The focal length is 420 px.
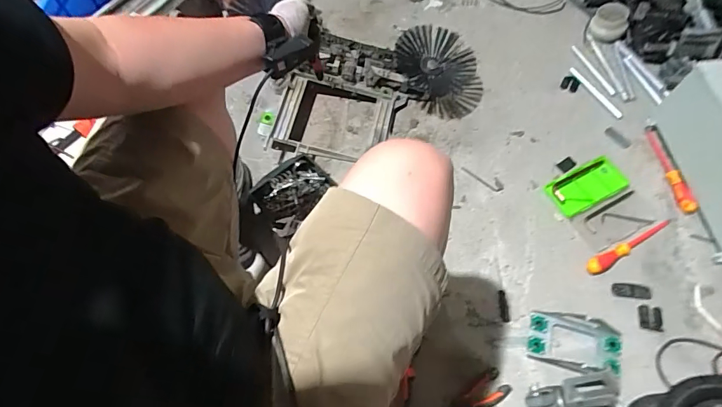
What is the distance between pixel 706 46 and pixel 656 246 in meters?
0.61

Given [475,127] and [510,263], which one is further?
[475,127]

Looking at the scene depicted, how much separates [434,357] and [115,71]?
2.505 ft

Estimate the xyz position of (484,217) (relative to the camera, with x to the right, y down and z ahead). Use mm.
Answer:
(308, 36, 1050)

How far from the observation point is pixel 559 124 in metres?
1.19

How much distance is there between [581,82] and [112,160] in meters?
1.27

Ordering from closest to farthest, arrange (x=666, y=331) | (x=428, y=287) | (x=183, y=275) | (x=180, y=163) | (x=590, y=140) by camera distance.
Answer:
(x=183, y=275) < (x=428, y=287) < (x=180, y=163) < (x=666, y=331) < (x=590, y=140)

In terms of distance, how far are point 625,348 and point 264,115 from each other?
1.00 m

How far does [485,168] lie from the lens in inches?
44.21

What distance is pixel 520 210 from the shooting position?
3.448ft

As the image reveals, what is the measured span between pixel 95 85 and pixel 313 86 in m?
0.83

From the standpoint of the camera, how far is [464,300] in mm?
948

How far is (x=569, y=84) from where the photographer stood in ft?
4.14

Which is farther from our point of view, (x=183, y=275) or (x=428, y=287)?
(x=428, y=287)

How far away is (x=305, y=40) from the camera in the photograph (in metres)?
0.58

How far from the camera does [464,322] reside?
925 mm

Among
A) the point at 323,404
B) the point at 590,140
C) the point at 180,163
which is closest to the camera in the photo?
the point at 323,404

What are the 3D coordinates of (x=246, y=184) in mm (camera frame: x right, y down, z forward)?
(-284, -46, 1042)

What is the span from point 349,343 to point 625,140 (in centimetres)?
109.8

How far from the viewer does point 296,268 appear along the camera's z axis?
433 millimetres

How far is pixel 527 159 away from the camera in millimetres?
1135

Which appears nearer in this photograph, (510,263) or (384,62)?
(510,263)

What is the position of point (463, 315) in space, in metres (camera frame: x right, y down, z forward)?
(0.226, 0.248, 0.932)
